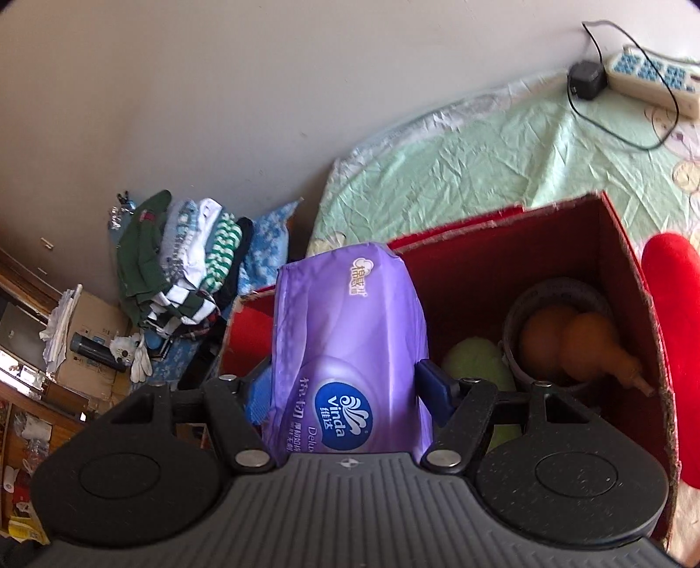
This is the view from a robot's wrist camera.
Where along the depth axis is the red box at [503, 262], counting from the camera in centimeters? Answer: approx. 18.6 cm
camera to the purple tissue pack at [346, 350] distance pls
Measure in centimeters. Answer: approx. 10.2 cm
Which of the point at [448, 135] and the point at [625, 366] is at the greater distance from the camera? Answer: the point at [448, 135]
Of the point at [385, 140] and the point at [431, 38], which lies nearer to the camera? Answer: the point at [431, 38]
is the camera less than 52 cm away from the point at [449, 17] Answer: yes
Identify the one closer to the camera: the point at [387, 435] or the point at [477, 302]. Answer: the point at [387, 435]
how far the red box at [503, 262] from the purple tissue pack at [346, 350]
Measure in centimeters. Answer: approx. 13.2 cm
